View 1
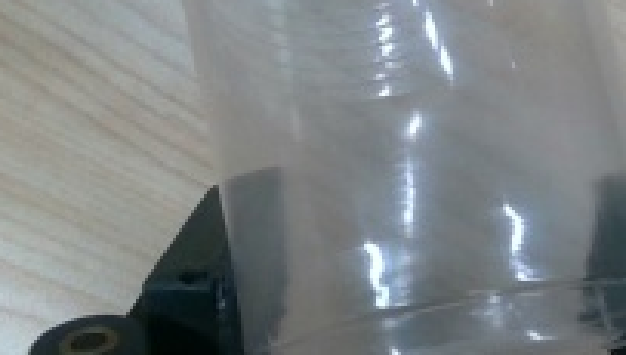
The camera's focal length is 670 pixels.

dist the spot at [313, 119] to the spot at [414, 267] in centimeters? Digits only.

2.0

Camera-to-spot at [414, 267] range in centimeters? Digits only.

6.9

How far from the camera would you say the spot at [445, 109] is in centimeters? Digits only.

7.3

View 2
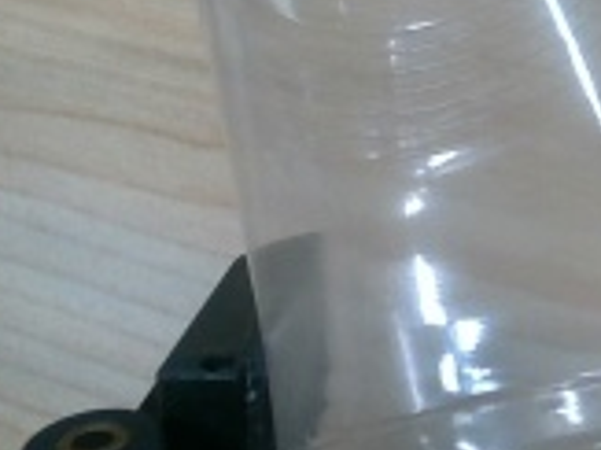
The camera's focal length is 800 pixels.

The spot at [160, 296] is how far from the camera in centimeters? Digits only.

16.6

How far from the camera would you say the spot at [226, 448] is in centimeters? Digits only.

7.5

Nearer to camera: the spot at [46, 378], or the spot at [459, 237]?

spot at [459, 237]

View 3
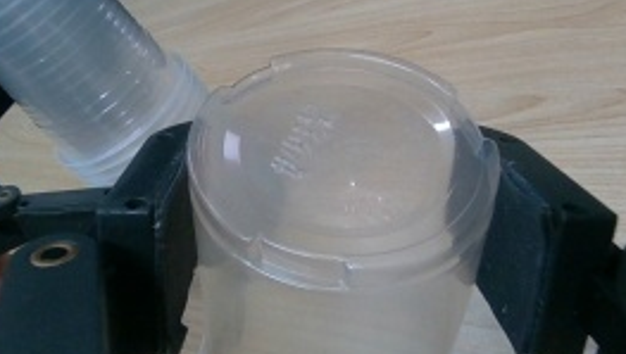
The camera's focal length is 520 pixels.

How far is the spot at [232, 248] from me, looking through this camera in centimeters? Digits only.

8.1

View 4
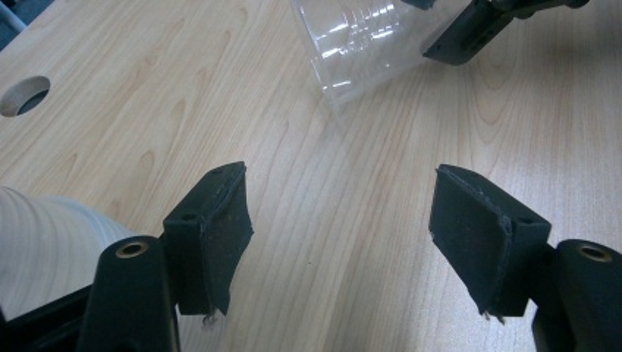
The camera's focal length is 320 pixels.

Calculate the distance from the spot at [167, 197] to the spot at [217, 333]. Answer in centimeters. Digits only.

9.6

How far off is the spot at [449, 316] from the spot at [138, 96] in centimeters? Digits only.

27.7

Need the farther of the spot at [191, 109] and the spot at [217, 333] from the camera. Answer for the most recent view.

spot at [191, 109]

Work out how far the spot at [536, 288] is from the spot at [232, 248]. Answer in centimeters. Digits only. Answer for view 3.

4.6

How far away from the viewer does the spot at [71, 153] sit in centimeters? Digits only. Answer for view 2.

18.7

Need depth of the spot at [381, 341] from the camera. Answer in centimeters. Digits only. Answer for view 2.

7.1

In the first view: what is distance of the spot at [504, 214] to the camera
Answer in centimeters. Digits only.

7.0

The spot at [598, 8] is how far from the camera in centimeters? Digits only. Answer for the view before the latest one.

26.1

